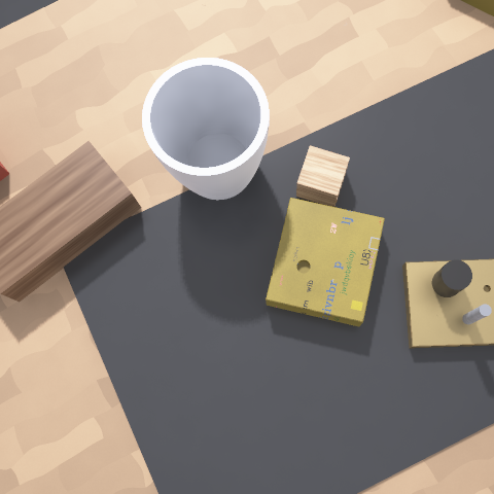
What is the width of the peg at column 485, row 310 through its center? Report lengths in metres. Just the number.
0.006

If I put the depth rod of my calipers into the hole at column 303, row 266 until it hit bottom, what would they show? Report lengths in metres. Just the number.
0.004

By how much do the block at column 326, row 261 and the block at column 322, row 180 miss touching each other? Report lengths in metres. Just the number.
0.006

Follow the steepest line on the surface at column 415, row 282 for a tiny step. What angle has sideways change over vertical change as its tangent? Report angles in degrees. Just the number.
90

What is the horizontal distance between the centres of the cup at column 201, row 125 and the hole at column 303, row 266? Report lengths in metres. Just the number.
0.086

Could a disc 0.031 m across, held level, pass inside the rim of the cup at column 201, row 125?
Yes.

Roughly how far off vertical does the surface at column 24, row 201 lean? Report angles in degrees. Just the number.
90

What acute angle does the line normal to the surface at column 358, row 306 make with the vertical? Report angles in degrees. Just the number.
0

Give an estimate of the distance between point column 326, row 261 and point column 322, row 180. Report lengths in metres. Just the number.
0.048

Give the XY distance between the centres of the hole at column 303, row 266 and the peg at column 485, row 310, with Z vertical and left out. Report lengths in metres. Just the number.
0.099

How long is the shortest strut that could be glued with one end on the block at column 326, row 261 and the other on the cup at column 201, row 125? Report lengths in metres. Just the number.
0.025

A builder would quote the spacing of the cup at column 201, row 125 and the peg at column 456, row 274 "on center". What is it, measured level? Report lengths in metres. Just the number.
0.156

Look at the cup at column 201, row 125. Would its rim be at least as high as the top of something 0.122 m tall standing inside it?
No.

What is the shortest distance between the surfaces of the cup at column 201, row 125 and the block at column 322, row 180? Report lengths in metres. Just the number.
0.024

